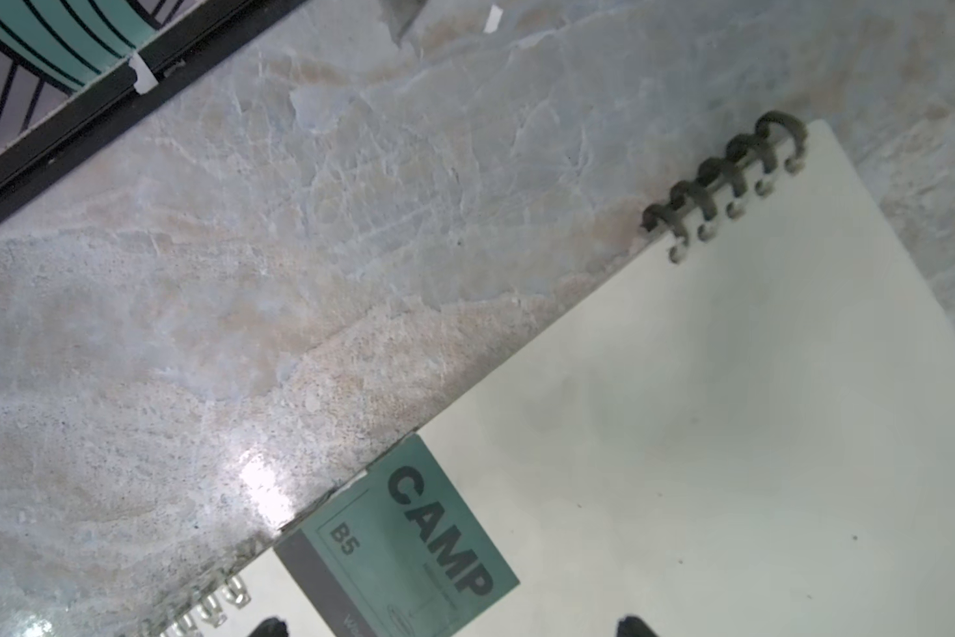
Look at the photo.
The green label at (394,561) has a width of 6 cm.
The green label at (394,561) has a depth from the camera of 15 cm.
